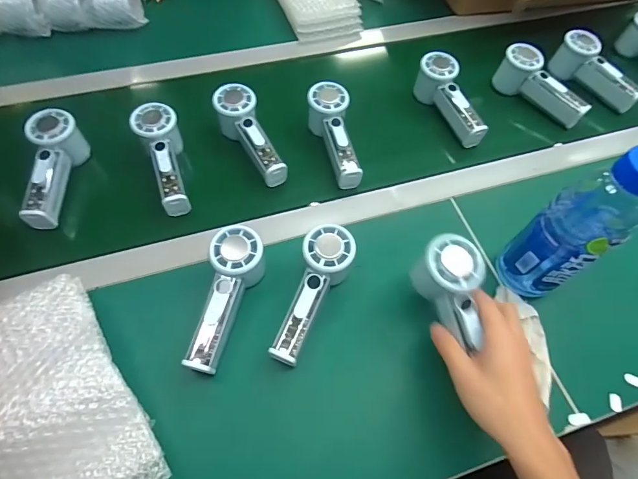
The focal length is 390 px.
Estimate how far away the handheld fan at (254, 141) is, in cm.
53.9
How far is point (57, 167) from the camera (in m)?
0.47
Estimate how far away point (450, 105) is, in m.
0.57
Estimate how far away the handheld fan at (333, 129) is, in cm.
55.3
